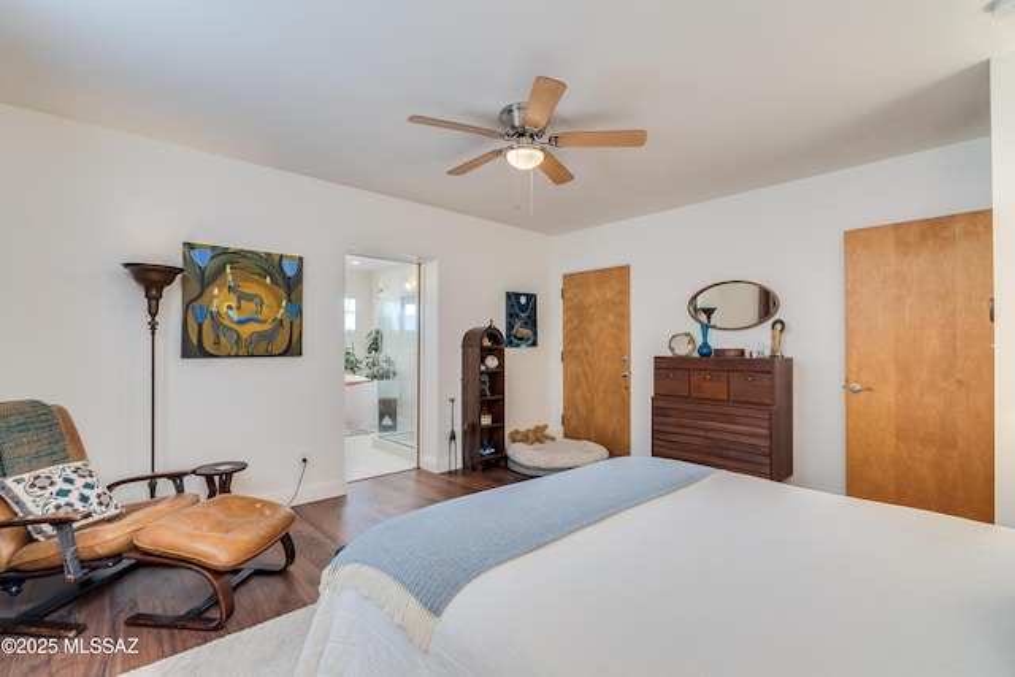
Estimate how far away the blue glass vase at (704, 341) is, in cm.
397.3
